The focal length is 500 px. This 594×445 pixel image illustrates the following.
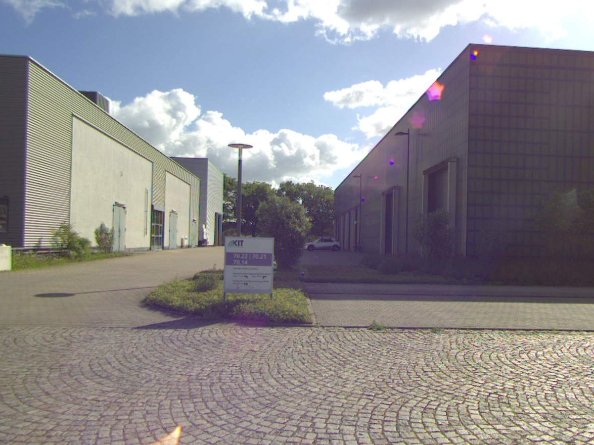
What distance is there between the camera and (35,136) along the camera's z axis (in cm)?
2395

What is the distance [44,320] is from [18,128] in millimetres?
18062

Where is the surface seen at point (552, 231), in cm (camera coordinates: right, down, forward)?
(1038, 34, 1956)

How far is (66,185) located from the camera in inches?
1073

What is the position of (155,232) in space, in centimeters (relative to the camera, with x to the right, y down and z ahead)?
(-1272, 86, 4620)

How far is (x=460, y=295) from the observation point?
11.7 m

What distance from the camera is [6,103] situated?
74.8 ft

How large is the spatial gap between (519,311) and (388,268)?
8349mm

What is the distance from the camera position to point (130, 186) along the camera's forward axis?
38.1 metres

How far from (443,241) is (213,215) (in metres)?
65.3

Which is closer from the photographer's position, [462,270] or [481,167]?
[462,270]

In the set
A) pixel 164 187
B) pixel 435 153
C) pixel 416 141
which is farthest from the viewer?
pixel 164 187

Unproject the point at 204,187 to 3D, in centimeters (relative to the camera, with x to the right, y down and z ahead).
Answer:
(-1299, -473, 7203)

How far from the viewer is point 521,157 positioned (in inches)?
914

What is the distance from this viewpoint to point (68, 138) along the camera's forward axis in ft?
89.9

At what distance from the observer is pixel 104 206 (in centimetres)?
3296

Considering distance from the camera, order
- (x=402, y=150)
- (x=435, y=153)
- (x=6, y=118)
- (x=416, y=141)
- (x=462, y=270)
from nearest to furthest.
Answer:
(x=462, y=270)
(x=6, y=118)
(x=435, y=153)
(x=416, y=141)
(x=402, y=150)

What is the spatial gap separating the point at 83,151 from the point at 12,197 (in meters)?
7.29

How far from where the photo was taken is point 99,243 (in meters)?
28.5

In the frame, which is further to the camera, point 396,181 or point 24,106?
point 396,181

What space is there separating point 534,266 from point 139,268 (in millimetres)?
13447

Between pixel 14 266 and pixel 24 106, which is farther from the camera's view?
pixel 24 106

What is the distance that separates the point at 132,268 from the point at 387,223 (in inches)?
1124
